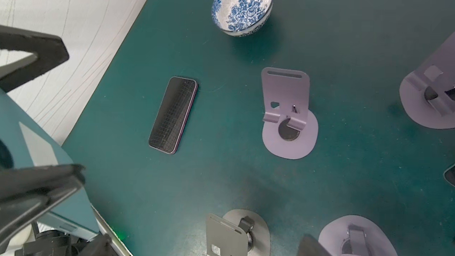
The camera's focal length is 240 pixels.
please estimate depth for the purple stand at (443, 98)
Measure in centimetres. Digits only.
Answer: 27.3
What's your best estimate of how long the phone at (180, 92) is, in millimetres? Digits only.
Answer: 148
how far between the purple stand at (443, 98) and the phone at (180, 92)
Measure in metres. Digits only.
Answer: 0.392
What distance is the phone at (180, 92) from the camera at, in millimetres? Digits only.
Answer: 496
